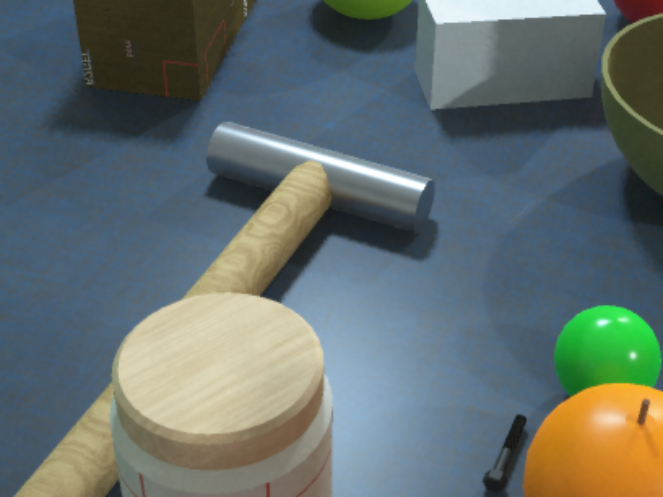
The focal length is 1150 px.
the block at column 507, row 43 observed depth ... 61.3 cm.
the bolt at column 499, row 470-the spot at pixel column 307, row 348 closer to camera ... The spot at pixel column 307, row 348.
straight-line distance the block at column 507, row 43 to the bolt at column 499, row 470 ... 26.6 cm.
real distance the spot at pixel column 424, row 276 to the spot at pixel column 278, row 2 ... 26.9 cm.
